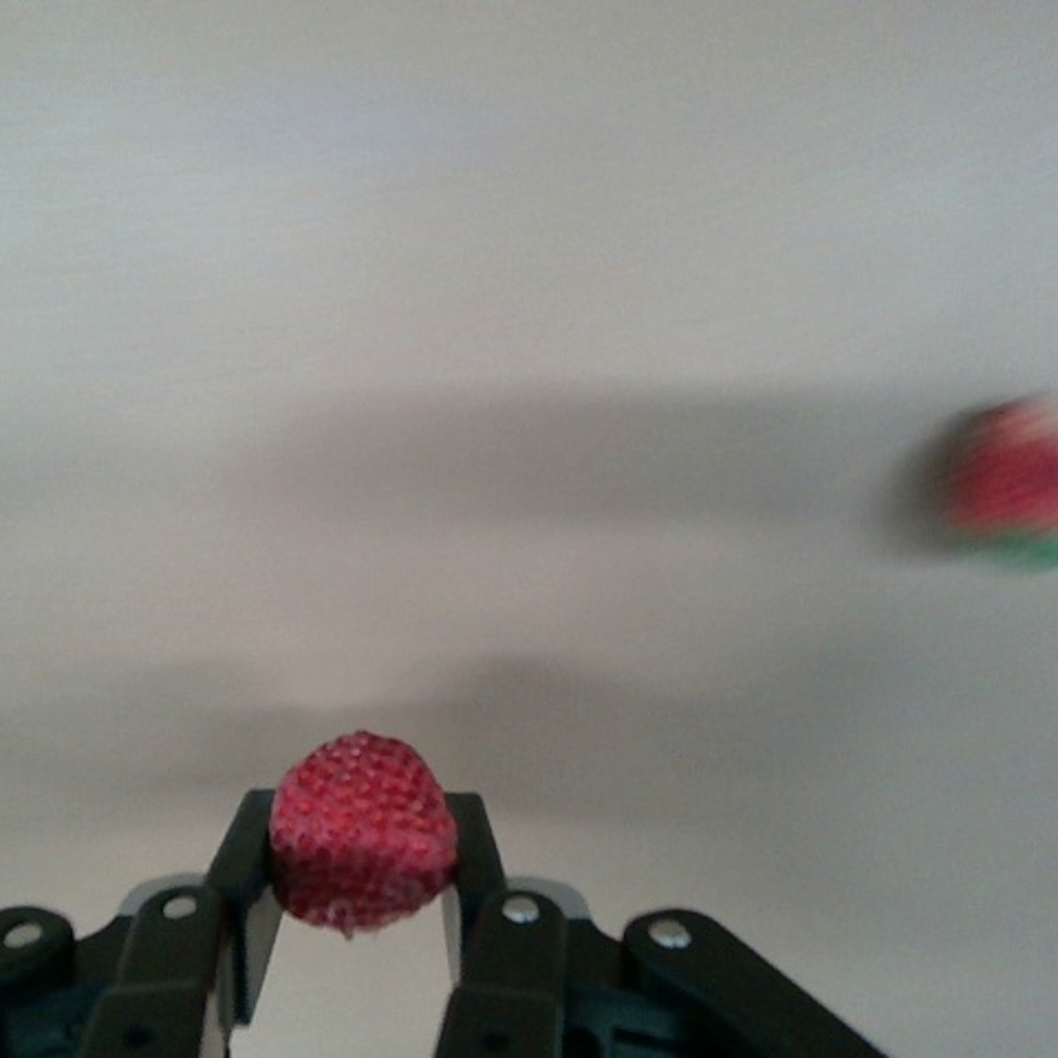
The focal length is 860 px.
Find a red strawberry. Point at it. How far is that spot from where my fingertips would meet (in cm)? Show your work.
Where the fingertips would meet: at (370, 843), depth ≈ 16.4 cm
Red strawberry: at (360, 821), depth ≈ 13.1 cm
Forward = object depth - fingertip depth = 13.1 - 16.4 = -3.3 cm
Right of the fingertips ≈ 0.1 cm
Down from the fingertips ≈ -1.5 cm
Straight-line distance = √(forward² + right² + down²) = √((-3.3)² + 0.1² + (-1.5)²) = 3.6 cm
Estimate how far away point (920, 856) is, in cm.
22.9
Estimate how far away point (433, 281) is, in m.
0.190
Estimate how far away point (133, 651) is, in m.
0.212
